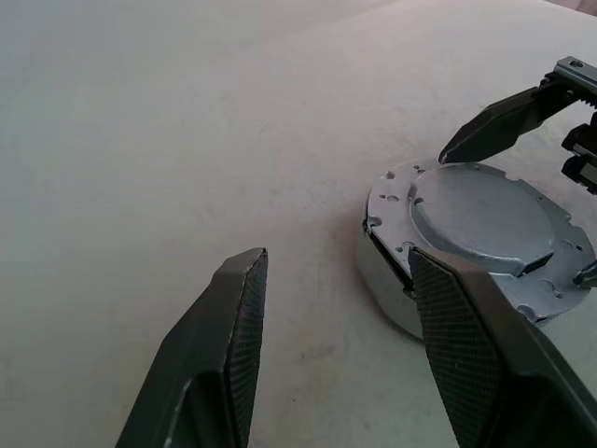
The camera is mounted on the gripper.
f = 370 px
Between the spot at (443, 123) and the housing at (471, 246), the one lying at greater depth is the spot at (443, 123).
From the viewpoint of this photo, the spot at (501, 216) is 15.7 cm away.
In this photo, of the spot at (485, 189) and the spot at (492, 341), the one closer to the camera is the spot at (492, 341).
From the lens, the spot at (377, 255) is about 15.0 cm away.
